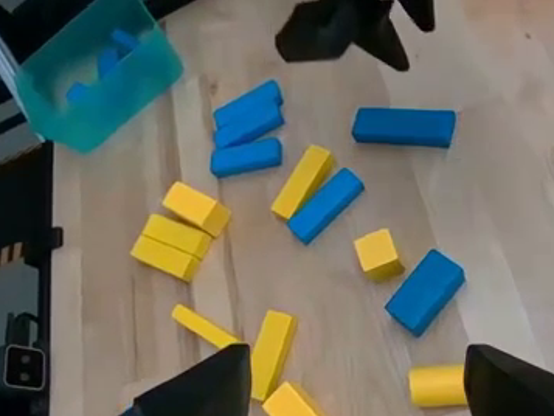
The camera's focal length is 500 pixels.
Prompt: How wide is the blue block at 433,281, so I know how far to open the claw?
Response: 34 millimetres

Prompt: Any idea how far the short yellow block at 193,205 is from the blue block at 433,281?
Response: 247 millimetres

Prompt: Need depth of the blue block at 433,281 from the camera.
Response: 381 millimetres

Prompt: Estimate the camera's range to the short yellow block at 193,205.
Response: 490 millimetres

